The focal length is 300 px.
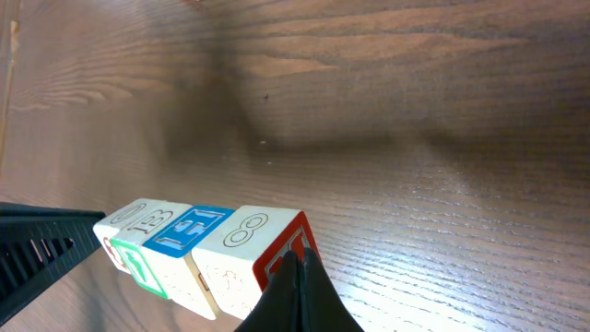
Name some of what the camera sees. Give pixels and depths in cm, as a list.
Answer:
- red-edged end block [246, 233]: 10.5 cm

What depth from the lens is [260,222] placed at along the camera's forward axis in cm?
11.0

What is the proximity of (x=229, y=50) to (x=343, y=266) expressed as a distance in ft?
0.664

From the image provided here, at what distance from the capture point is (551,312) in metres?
0.130

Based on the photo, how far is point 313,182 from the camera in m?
0.204

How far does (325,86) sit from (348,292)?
0.135m

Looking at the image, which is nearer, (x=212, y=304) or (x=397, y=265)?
(x=212, y=304)

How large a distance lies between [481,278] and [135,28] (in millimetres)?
428

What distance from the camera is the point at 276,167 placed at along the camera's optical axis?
0.734 ft

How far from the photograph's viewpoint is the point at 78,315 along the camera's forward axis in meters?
0.397

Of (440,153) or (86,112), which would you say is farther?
(86,112)

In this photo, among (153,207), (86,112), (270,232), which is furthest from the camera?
(86,112)

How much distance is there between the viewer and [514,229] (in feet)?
0.457

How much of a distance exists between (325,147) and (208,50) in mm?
160

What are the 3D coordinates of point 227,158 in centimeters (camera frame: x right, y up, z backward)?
(-5.5, 0.6, -25.4)

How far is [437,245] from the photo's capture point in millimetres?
158

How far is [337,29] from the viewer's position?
202mm

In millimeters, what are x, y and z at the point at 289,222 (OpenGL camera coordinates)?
(-1, -20, -106)
